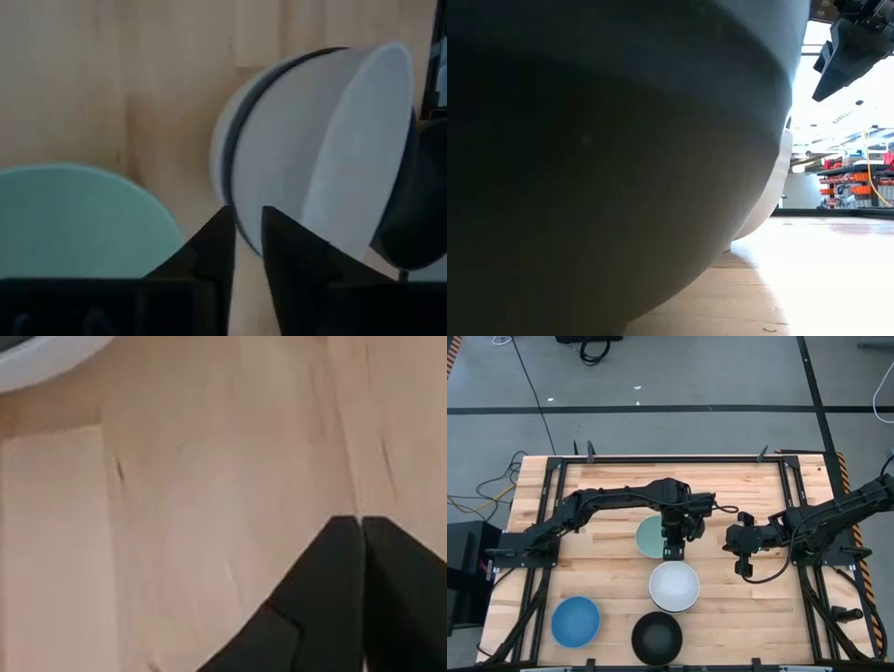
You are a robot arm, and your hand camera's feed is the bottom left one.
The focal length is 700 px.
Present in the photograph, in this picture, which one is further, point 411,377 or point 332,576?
point 411,377

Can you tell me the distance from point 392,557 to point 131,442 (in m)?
0.189

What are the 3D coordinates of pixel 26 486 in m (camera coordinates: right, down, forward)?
(-0.072, -0.007, 0.269)

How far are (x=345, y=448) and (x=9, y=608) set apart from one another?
0.133 metres

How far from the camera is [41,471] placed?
0.885 ft

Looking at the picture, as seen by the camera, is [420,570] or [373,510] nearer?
[420,570]

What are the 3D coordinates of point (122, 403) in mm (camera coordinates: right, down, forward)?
(-38, -39, 271)

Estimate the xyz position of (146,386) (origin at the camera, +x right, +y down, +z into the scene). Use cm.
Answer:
(-2.9, -4.6, 27.1)

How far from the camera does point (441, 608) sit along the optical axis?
2.91 inches

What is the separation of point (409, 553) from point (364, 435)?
17.1cm

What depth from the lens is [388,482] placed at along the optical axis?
0.252m

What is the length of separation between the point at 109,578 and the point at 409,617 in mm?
193

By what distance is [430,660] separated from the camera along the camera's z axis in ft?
0.224

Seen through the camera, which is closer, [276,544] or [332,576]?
[332,576]

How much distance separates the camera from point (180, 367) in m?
0.271

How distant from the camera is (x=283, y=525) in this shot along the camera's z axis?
25.4 centimetres

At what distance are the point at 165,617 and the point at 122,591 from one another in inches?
0.71

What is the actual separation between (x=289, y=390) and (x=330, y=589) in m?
0.192

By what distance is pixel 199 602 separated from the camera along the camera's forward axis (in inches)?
9.92

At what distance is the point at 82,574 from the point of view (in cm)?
26.0

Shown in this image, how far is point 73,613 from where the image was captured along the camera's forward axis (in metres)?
0.258
